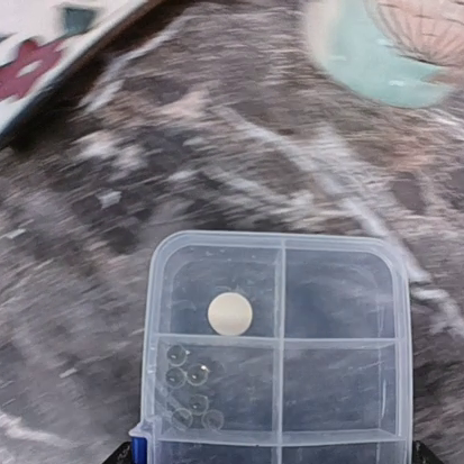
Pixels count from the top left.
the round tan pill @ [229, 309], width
1.3 centimeters
